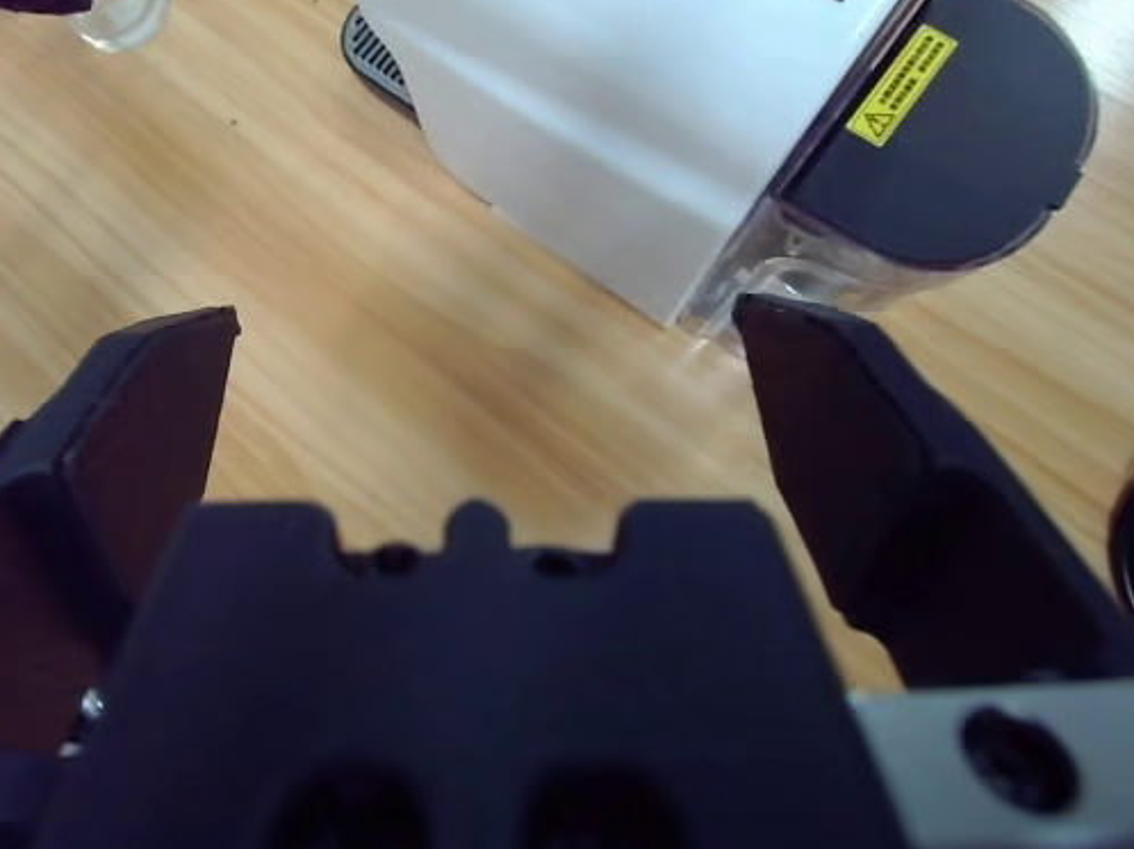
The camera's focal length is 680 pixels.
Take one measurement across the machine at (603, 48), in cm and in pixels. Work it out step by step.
Physical size ≈ 34.7 cm
Endpoints: (347, 48), (1073, 48)
Size in pixels = 1073 − 347 = 726 px
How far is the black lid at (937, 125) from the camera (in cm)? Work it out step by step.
Physical size ≈ 6.7 cm
Endpoints: (873, 76), (1052, 213)
Size in pixels = √((1052 − 873)² + (213 − 76)²) = 225 px
Depth = focal length × physical size / size in pixels = 680 × 6.7 / 225 = 20.2 cm
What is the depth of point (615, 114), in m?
0.230
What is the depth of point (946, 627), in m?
0.075
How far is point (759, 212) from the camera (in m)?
0.224
